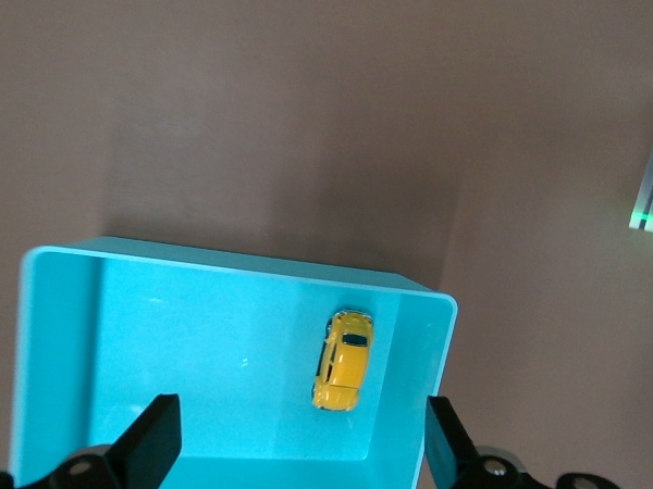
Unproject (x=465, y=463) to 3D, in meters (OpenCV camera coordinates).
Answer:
(0.037, 0.059, 0.112)

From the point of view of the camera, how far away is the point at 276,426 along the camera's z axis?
447mm

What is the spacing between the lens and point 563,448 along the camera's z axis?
0.52m

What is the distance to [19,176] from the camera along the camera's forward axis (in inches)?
14.37

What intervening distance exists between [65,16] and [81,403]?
344 mm

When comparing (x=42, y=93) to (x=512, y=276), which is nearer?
(x=42, y=93)

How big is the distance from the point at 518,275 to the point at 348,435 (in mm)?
259

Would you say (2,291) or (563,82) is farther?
(563,82)

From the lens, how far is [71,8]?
0.35m

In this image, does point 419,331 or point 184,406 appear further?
point 184,406

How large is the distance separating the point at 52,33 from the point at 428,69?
33.2 centimetres

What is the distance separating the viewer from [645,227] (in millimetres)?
483

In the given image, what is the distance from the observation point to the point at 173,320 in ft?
1.34

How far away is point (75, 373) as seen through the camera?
1.243 ft

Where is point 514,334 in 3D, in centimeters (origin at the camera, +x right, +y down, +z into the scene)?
(21.5, 10.3, 47.9)

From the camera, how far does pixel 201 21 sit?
0.37 metres

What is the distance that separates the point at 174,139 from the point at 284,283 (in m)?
0.17

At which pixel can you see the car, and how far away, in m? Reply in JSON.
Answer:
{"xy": [343, 361], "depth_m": 0.403}
